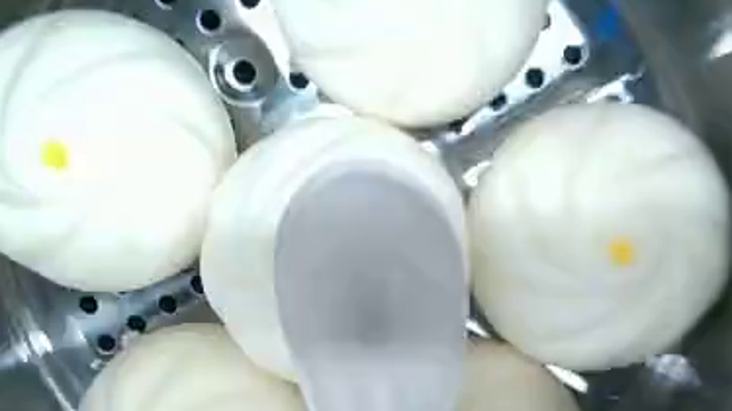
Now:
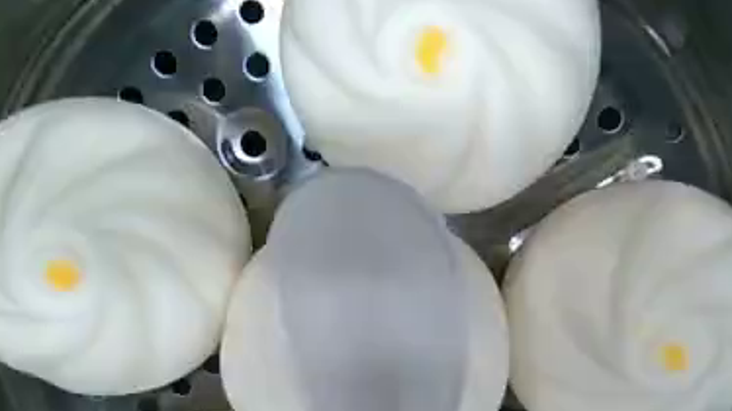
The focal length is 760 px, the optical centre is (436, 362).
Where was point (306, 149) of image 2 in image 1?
[292, 74]
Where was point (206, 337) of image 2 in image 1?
[188, 236]
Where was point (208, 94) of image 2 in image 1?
[204, 25]
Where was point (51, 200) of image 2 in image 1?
[49, 92]
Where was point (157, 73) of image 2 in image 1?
[158, 2]
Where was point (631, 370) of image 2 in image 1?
[582, 269]
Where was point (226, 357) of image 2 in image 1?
[204, 254]
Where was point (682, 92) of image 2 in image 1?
[641, 27]
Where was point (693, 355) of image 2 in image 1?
[641, 254]
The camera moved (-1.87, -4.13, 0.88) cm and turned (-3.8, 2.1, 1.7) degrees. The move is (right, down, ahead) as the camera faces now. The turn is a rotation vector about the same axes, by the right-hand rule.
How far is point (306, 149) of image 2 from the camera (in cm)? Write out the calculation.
In image 1: (292, 74)
Lens distortion: small
Without the rotation = (292, 74) rotated by (3.8, -2.1, -1.7) degrees = (249, 17)
Shift in y = 17 − 149 = -132 px
Pixels from centre = 17 − 362 = -345 px
Depth = (focal length × move down − pixels from centre × move ahead) / shift = (760 × (-4.13) − (-345) × 0.88) / (-132) = (-3138.8 − (-303.6)) / (-132) = -2835.2 / (-132) = 21.5 cm
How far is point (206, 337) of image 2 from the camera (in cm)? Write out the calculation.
In image 1: (188, 236)
Lens distortion: small
Without the rotation = (188, 236) rotated by (3.8, -2.1, -1.7) degrees = (149, 190)
Shift in y = 190 − 337 = -147 px
Pixels from centre = 190 − 362 = -172 px
Depth = (focal length × move down − pixels from centre × move ahead) / shift = (760 × (-4.13) − (-172) × 0.88) / (-147) = (-3138.8 − (-151.36)) / (-147) = -2987.44 / (-147) = 20.3 cm
